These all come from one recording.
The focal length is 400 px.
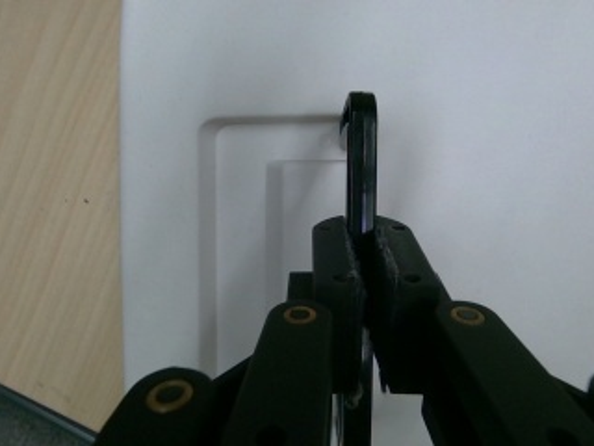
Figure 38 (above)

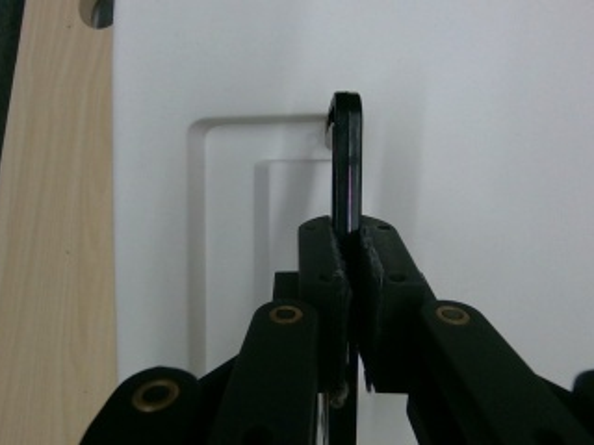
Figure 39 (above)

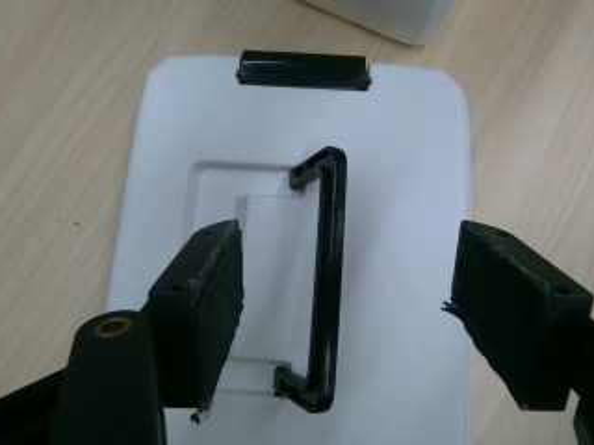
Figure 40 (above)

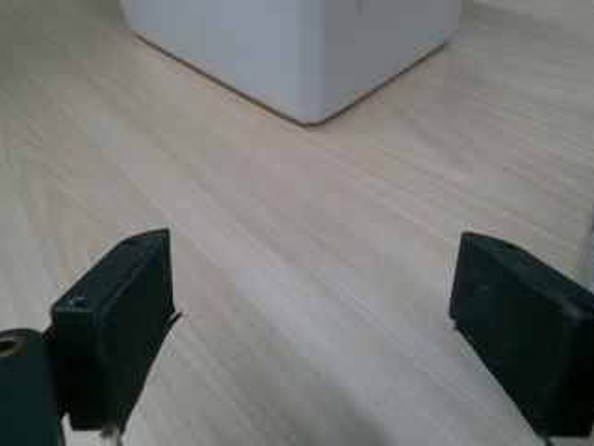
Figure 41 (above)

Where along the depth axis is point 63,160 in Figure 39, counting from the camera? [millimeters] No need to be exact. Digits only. 390
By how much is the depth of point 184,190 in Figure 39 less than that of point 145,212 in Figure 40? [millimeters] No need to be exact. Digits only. 51
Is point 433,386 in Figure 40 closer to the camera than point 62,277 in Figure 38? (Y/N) Y
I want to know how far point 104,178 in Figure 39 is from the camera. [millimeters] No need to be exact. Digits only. 381
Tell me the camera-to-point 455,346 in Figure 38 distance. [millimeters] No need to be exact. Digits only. 62
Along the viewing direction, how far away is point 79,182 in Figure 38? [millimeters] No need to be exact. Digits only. 213
